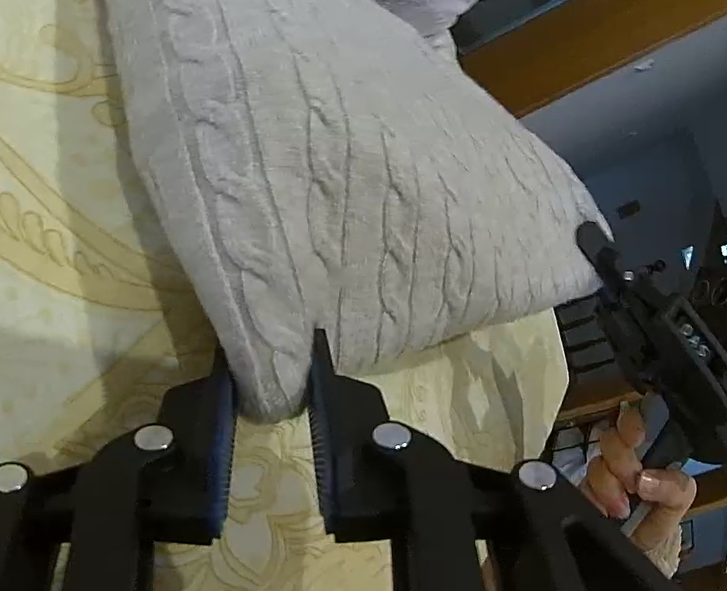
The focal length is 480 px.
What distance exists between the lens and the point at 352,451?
0.08m

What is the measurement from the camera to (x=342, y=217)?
136 millimetres

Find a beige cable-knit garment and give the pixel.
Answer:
(292, 158)

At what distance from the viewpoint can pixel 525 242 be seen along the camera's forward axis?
0.683ft

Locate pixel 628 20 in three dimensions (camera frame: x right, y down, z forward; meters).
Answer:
(0.964, -0.871, 1.263)

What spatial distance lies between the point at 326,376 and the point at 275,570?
8.2 centimetres

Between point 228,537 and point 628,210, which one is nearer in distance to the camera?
point 228,537

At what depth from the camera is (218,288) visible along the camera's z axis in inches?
4.34

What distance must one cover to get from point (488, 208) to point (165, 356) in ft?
0.45

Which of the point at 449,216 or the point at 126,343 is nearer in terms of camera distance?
the point at 126,343

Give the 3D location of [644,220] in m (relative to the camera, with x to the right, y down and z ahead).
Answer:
(2.358, -0.521, 3.457)

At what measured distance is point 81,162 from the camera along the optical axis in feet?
0.38

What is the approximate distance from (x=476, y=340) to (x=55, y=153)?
261 mm

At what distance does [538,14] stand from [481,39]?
24.1cm

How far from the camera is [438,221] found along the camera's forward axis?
16.1 cm

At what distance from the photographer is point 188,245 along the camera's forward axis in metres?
0.11

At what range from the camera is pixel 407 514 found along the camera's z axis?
70 mm

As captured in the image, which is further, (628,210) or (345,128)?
(628,210)
